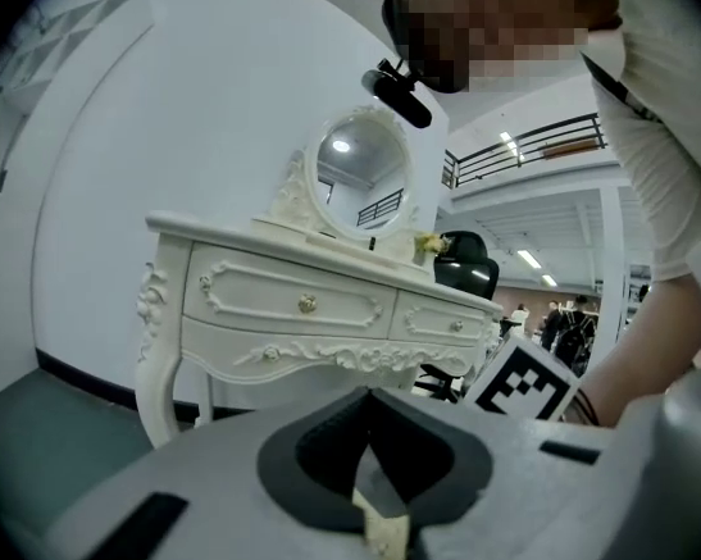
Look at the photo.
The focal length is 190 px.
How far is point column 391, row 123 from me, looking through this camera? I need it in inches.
Close to 32.1 inches.

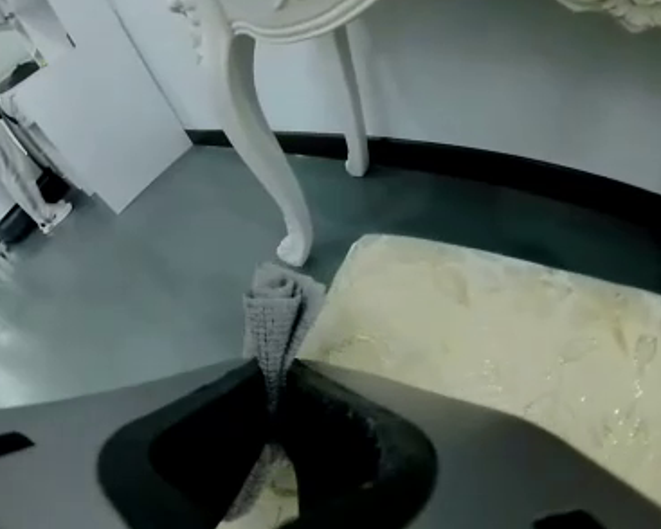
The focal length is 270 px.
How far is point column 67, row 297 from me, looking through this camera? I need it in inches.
Close to 34.5 inches.

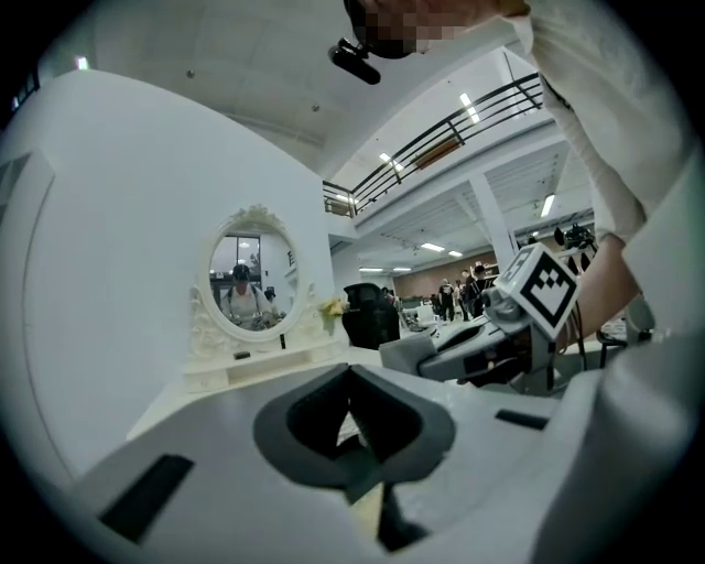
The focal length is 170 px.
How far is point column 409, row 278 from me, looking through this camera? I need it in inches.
Close to 210.9 inches.

